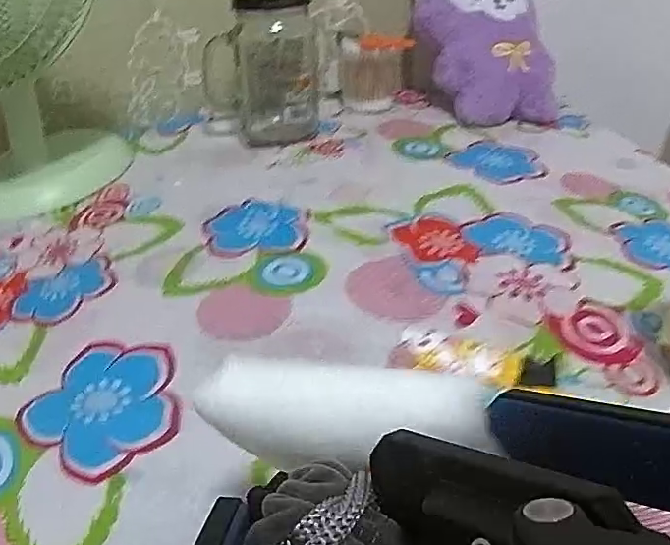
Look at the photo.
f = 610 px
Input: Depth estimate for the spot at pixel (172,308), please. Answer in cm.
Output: About 34.1 centimetres from the camera.
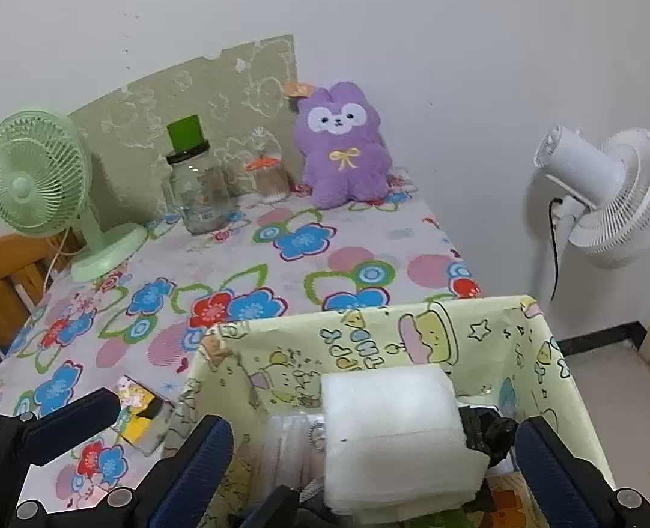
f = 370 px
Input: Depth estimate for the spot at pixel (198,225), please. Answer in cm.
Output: About 57.2 centimetres from the camera.
